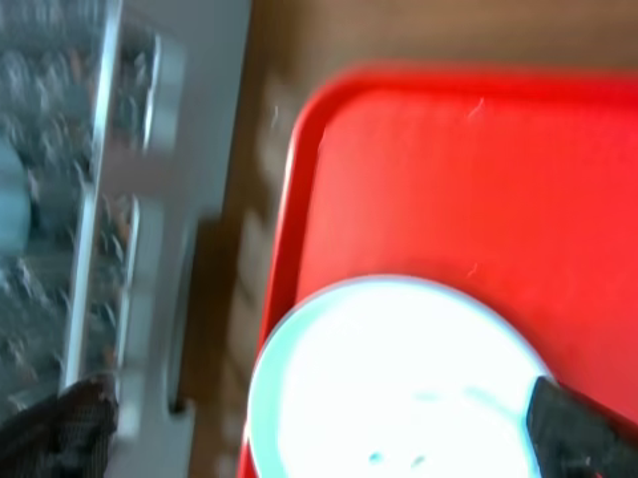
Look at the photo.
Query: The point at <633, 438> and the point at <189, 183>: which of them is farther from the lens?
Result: Probably the point at <189, 183>.
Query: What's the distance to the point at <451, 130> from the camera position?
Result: Maybe 9.8 inches.
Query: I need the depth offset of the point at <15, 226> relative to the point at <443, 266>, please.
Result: Estimated 2.5 inches.
